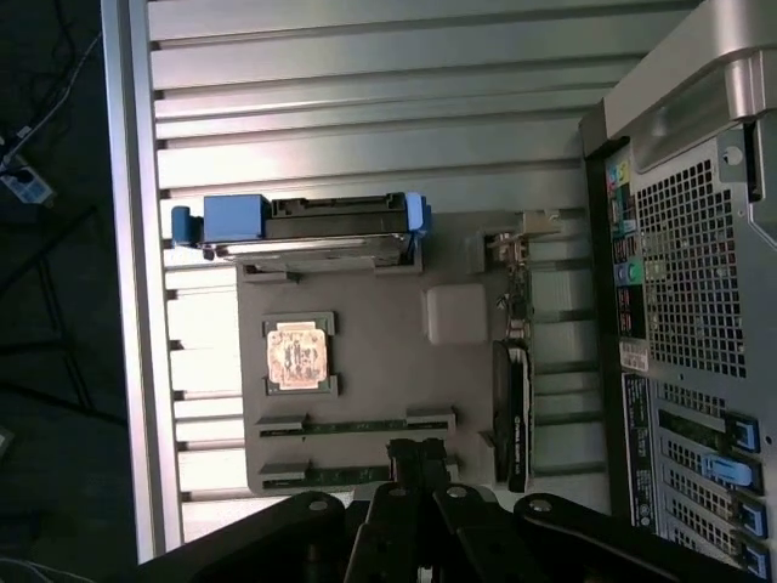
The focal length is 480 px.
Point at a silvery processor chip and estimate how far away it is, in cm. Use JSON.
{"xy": [295, 343], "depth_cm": 35.0}
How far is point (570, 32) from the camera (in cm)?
37.2
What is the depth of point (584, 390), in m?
0.37
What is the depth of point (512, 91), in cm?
37.4
